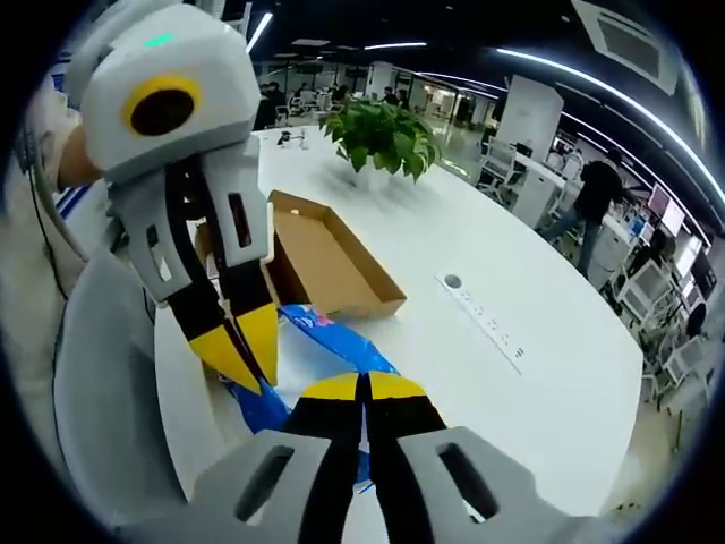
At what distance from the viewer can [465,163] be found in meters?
4.096

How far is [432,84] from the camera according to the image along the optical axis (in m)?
5.004

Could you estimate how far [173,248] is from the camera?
82 mm

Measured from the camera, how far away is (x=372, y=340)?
1.204 feet

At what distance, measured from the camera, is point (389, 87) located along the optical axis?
17.528 ft

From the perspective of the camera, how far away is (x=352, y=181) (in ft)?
2.581

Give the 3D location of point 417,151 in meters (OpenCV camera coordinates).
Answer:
(0.164, -0.353, 0.649)

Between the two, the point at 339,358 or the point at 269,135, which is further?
the point at 269,135

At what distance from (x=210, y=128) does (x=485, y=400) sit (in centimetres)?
43.4

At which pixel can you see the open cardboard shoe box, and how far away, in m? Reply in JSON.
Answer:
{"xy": [329, 255], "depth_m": 0.451}

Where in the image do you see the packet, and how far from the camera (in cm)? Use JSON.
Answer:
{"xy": [340, 340], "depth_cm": 14.5}

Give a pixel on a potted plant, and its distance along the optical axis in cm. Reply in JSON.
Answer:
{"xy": [380, 130], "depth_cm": 59.0}

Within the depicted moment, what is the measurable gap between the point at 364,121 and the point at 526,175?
2861 mm

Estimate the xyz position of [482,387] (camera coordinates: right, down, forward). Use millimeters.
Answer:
(192, 193, 318)

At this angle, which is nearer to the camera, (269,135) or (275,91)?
(269,135)

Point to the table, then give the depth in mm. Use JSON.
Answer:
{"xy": [510, 374], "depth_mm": 335}

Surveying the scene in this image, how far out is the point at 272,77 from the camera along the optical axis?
14.762ft

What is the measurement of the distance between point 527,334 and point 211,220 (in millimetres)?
543

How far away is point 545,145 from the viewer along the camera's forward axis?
135.57 inches

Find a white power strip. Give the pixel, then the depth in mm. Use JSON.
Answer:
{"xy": [482, 323], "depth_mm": 415}

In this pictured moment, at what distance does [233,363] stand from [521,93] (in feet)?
20.058

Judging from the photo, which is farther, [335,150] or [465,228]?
[335,150]
